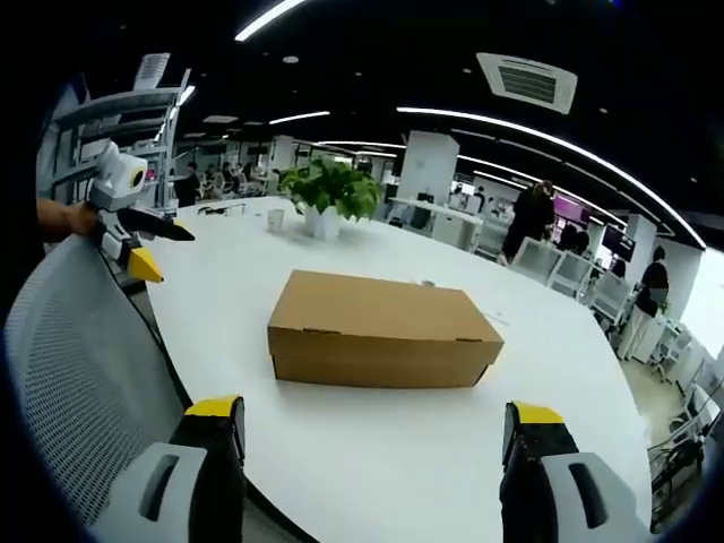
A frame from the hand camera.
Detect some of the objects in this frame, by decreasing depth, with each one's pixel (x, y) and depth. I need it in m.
- white cabinet: [454, 231], 3.078 m
- white office chair: [492, 235], 2.827 m
- white office chair: [572, 272], 1.876 m
- white office chair: [536, 260], 1.747 m
- green potted plant: [324, 191], 0.727 m
- brown cardboard box: [324, 328], 0.250 m

